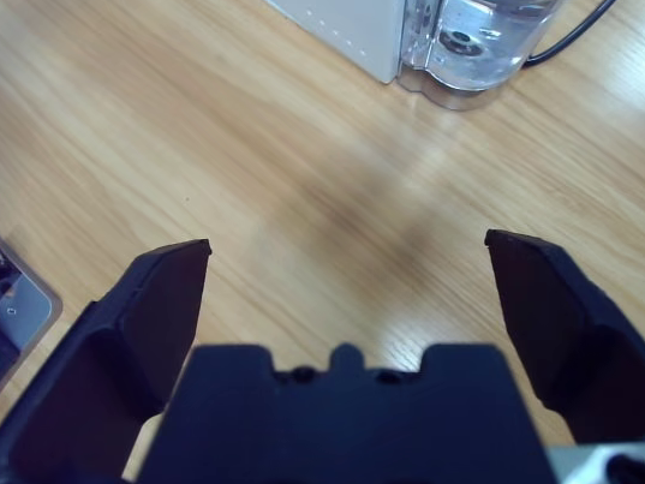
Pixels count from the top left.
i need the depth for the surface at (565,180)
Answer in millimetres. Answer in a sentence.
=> The camera sees the surface at (565,180) at a depth of 235 mm.
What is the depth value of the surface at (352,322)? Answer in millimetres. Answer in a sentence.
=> Seen from the camera, the surface at (352,322) lies at a depth of 239 mm.
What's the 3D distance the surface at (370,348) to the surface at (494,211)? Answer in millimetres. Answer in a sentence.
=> The surface at (494,211) lies at a distance from the surface at (370,348) of about 125 mm.
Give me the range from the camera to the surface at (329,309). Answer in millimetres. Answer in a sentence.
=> The z-distance from the camera to the surface at (329,309) is 243 mm.
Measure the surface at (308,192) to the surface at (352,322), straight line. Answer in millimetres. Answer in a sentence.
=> The segment joining the surface at (308,192) and the surface at (352,322) has a length of 96 mm.
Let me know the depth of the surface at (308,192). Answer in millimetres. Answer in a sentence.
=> The z-distance from the camera to the surface at (308,192) is 257 mm.
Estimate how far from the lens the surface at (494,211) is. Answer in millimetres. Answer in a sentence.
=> The distance from the camera to the surface at (494,211) is 238 mm.
